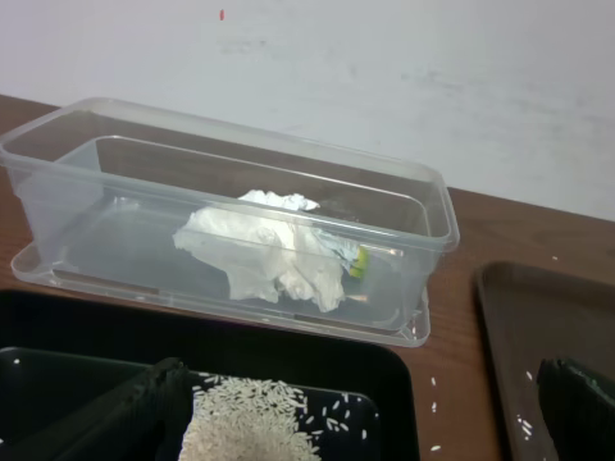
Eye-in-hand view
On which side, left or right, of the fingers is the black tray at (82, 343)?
Hmm, left.
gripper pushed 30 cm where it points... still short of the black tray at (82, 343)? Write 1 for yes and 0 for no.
0
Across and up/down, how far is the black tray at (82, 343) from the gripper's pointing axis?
Shift 18.0 cm left and 10.9 cm down.
